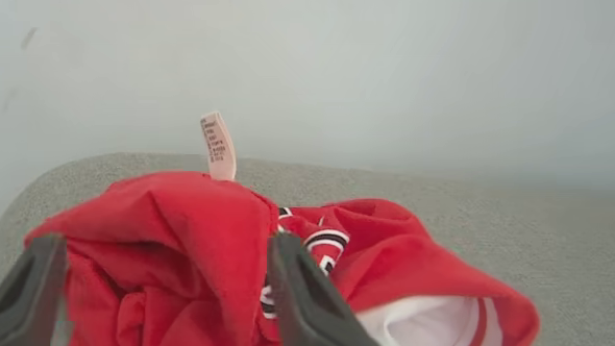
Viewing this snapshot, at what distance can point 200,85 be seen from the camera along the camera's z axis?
0.458 metres

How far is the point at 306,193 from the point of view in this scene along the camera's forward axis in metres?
0.332

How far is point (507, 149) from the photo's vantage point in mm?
600

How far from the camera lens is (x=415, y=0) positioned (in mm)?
468

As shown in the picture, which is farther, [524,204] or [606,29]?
[606,29]

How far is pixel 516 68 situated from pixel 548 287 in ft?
0.926

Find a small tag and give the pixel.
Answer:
(216, 143)

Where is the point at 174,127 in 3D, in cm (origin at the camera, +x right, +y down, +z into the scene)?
(-12.4, -4.5, 47.4)

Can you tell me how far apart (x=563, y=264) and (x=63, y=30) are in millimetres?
393

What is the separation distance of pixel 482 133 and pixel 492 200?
0.202 metres

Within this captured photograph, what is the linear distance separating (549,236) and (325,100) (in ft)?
0.735

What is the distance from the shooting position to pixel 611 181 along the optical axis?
673 millimetres

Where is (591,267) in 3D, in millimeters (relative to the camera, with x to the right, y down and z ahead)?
(170, 59, 344)

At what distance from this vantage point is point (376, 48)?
0.485m

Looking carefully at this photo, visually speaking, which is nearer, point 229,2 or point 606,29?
point 229,2

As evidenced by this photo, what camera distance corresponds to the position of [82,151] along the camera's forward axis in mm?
460

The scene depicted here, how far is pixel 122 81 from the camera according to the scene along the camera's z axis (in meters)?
0.433

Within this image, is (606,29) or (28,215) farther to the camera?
(606,29)

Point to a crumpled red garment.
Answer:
(164, 311)
